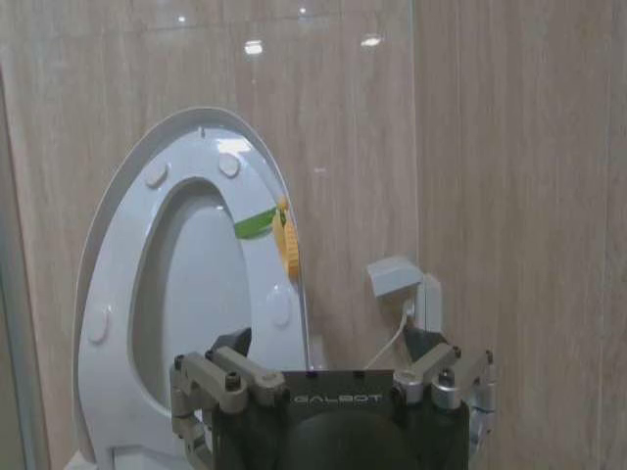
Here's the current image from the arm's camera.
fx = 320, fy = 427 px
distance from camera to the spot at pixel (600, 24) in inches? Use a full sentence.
Along the camera's viewing axis, the spot at pixel (600, 24) is 11.4 inches out.
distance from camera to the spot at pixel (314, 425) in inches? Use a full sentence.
The spot at pixel (314, 425) has a depth from the camera of 4.5 inches.
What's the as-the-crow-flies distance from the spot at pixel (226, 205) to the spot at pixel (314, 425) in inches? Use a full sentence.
The spot at pixel (314, 425) lies at a distance from the spot at pixel (226, 205) of about 17.8 inches.
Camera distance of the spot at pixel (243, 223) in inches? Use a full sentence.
In this image, the depth of the spot at pixel (243, 223) is roughly 20.0 inches.
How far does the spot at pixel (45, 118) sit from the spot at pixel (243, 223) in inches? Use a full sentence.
The distance from the spot at pixel (243, 223) to the spot at pixel (45, 118) is 26.1 inches.
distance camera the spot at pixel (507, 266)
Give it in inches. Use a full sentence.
The spot at pixel (507, 266) is at a depth of 17.1 inches.
